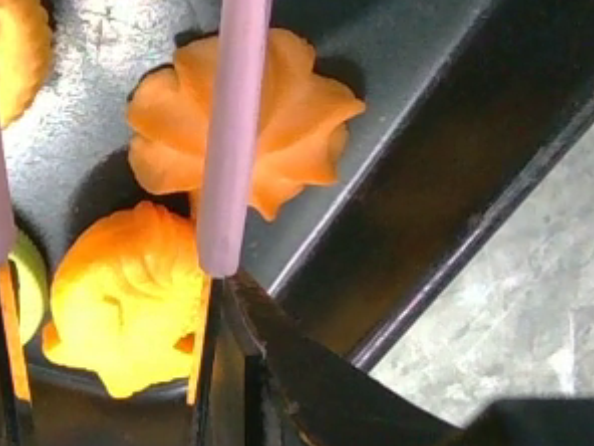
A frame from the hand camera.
Guess how far the spot at pixel 470,224 is from the lens. Tell me briefly. Roughly 165 mm.
Guess how far the spot at pixel 374,436 is from the lens. Tell me briefly. Roughly 77 mm.
Guess how far the spot at pixel 344,91 is from the lens. Tell me briefly. Roughly 167 mm.
